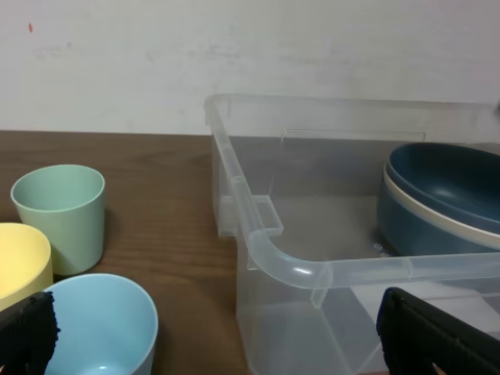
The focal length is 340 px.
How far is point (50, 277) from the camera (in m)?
0.229
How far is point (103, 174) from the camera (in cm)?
47.6
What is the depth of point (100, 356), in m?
0.233
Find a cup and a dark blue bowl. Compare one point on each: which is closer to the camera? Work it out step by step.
Cup: at (58, 192), depth ≈ 32.5 cm
Dark blue bowl: at (471, 183), depth ≈ 39.1 cm
Depths: 32.5 < 39.1
Answer: cup
